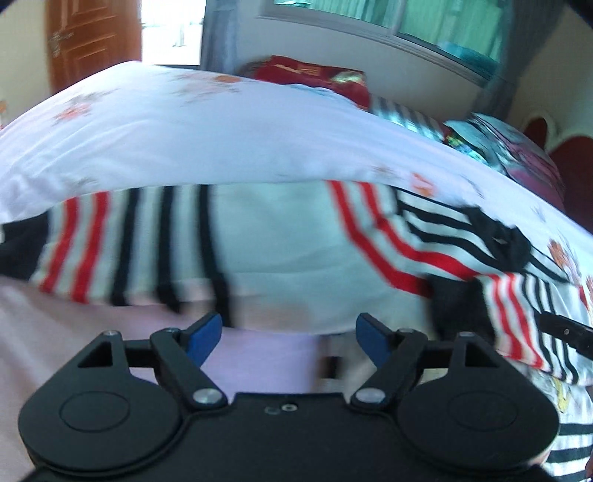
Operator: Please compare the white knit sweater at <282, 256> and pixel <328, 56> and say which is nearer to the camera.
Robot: the white knit sweater at <282, 256>
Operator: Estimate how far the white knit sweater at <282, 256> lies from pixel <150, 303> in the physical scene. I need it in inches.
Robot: 4.5 in
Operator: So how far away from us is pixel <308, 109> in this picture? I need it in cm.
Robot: 44.2 cm
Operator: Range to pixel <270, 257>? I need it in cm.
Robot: 23.1 cm
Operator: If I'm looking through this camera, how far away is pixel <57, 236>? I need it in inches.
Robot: 7.6 in
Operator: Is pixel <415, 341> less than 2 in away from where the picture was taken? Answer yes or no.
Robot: no
